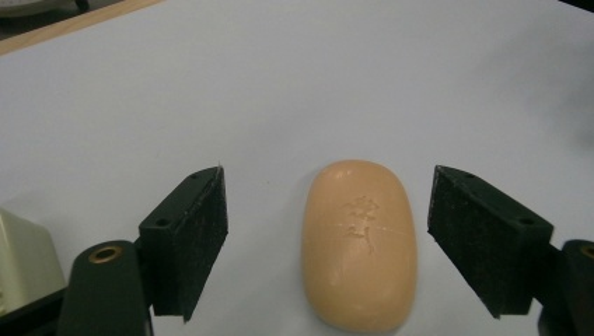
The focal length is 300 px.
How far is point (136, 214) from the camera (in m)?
0.181
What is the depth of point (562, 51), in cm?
26.5
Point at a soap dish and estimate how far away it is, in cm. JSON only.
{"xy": [21, 258], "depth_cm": 13.8}
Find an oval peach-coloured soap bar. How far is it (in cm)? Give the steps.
Position in the image: (359, 244)
Edges: (301, 245), (416, 245)
Size in the image = 416 − 301 = 115 px
Real size ≈ 5.6 cm
Depth = focal length × real size ÷ size in the image = 300 × 5.6 ÷ 115 = 14.6 cm
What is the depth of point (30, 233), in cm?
15.6
